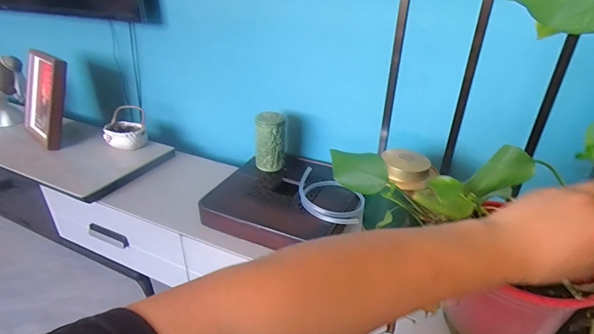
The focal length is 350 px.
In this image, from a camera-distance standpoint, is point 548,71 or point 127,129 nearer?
point 548,71

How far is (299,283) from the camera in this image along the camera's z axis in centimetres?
24.1

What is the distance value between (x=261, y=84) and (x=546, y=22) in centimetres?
142.3

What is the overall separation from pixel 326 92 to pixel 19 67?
1.354 meters

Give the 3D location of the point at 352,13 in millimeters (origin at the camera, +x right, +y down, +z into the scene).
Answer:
(240, -661, 1506)

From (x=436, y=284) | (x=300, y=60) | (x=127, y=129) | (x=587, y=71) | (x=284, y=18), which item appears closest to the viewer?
(x=436, y=284)

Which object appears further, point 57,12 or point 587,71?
point 57,12

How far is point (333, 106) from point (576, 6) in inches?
63.02

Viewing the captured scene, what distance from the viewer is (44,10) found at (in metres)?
1.621

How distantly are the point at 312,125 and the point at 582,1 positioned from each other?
3.053 feet

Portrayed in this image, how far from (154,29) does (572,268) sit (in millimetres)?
1281

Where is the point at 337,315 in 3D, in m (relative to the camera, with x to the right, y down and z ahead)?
(0.028, 0.104, 0.245)

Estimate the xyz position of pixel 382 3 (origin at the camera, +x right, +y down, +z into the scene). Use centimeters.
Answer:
(35.0, -67.2, 144.2)

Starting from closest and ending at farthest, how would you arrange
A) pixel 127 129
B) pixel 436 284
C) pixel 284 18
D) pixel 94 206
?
pixel 436 284, pixel 94 206, pixel 127 129, pixel 284 18

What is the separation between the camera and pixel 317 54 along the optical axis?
1625 millimetres

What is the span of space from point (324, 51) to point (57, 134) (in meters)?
1.151

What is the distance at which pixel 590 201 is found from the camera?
0.297 meters

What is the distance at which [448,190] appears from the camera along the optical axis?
0.412 m

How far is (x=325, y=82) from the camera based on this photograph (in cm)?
172.2

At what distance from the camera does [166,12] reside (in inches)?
44.15

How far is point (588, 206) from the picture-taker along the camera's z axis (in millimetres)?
294

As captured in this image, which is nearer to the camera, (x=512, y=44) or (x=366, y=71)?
(x=512, y=44)

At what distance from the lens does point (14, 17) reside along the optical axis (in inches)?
72.87
